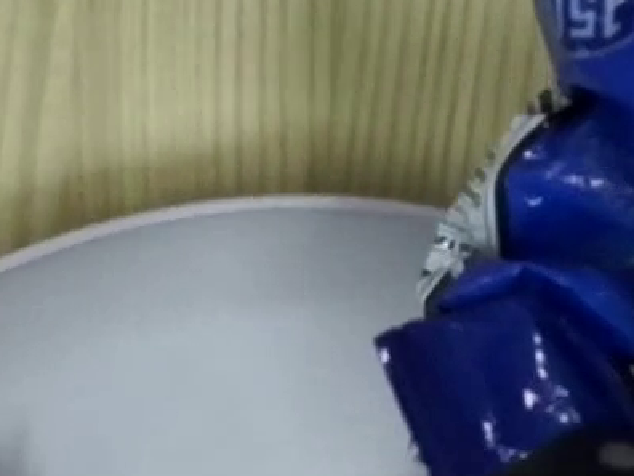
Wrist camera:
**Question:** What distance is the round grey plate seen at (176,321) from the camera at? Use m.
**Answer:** The camera is 0.261m from the round grey plate seen at (176,321).

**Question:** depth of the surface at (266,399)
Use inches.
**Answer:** That's 10.7in.

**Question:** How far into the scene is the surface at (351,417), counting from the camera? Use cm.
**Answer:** It's about 27.6cm away.

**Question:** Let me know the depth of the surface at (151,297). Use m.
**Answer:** 0.256m from the camera.

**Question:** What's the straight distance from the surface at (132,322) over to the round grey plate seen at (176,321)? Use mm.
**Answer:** Best guess: 9mm.

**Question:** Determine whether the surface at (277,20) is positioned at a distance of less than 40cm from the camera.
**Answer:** Yes

